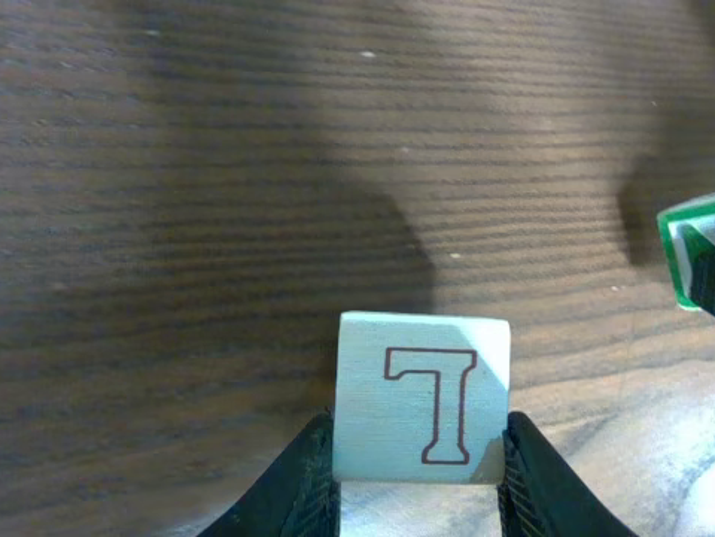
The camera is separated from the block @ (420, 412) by 8.5 cm.
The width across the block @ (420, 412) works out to 3.0 cm.
